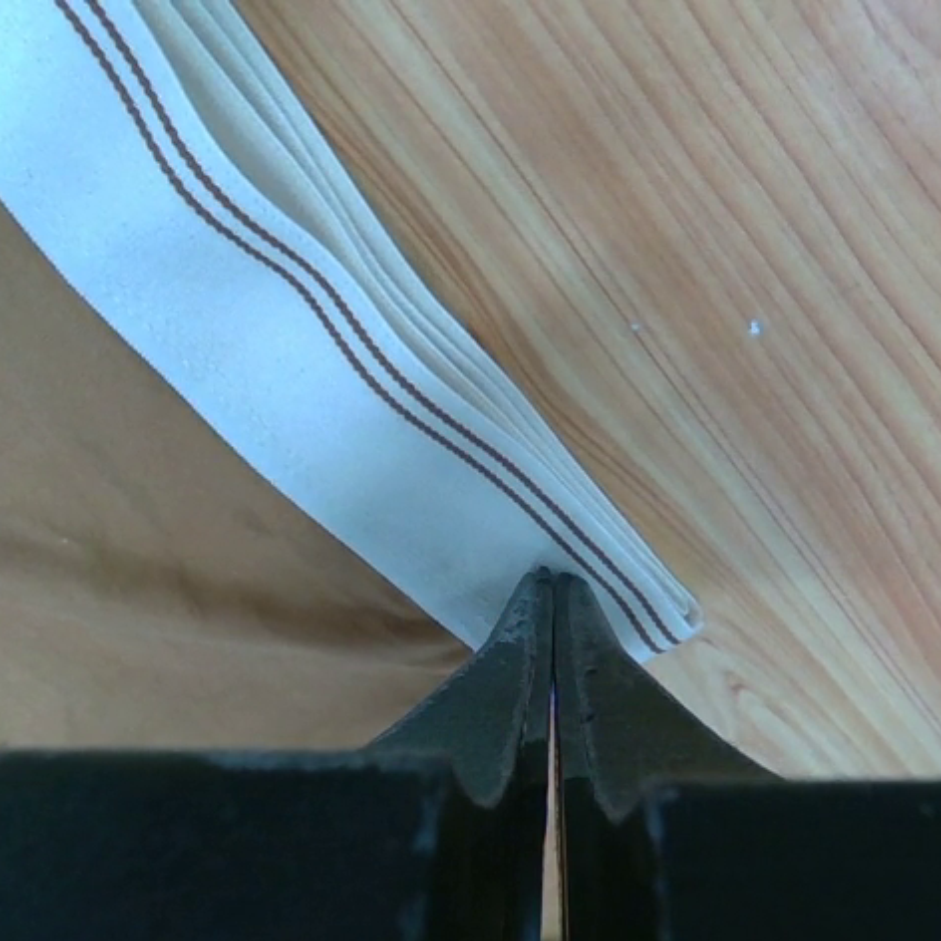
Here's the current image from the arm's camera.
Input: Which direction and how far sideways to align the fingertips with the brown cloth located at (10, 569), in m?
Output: From here, 0.11 metres left.
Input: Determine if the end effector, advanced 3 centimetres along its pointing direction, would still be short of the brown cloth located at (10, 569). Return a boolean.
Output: false
